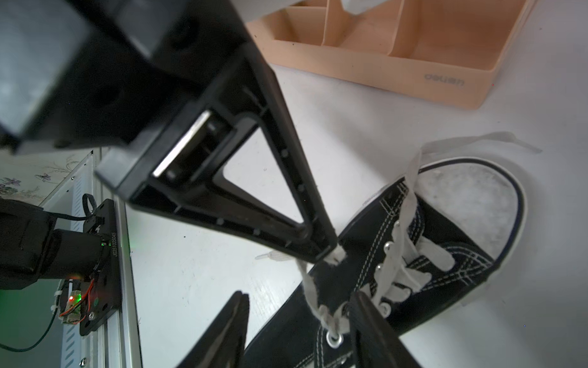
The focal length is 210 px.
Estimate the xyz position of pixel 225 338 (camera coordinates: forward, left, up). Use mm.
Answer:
(73, 23, -49)

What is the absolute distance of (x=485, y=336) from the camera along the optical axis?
0.143m

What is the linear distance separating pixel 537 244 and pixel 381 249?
103 millimetres

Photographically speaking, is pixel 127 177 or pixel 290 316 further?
pixel 290 316

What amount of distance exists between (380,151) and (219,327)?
0.648 ft

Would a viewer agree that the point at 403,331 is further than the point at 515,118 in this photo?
No

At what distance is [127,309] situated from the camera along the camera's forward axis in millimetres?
286

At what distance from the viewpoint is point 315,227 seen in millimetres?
97

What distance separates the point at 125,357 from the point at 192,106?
33.9 centimetres

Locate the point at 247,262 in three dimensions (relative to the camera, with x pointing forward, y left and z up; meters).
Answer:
(0.237, 0.051, -0.081)

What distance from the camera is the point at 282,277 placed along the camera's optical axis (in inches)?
8.44

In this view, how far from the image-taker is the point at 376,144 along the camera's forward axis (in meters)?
0.220

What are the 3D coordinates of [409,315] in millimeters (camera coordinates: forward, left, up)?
(137, -73, -78)

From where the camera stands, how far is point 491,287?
0.150m

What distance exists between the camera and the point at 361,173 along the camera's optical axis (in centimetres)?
21.7

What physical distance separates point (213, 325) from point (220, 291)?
18.6 cm

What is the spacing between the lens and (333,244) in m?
0.099

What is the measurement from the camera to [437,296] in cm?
13.6

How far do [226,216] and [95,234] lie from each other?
1.267ft

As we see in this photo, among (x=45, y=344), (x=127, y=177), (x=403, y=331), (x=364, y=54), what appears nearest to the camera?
(x=127, y=177)

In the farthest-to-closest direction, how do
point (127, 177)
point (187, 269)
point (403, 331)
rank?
point (187, 269) > point (403, 331) > point (127, 177)

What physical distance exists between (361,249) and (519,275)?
104 millimetres

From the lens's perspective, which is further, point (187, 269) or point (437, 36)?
point (187, 269)
